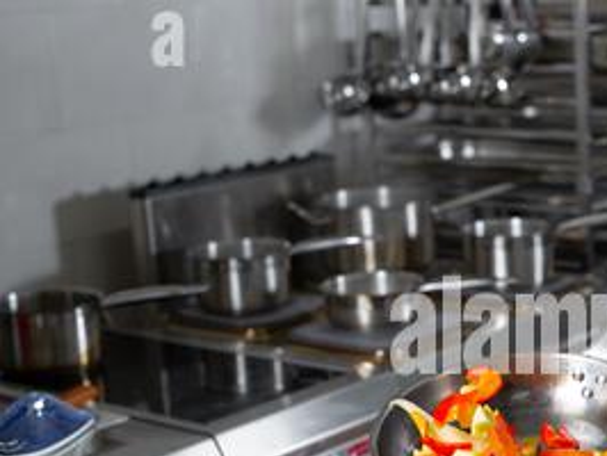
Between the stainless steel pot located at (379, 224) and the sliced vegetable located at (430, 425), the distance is 1.3 m.
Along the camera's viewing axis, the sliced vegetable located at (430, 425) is 1.9 m out.
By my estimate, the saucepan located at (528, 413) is 2.0 m from the camera.
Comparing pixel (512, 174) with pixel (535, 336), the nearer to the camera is pixel (535, 336).
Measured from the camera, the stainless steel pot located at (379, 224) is 3.1 m away.
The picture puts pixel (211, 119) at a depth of 3.1 m.
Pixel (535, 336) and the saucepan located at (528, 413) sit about 0.8 m from each other.
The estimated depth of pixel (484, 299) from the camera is 2.9 m.
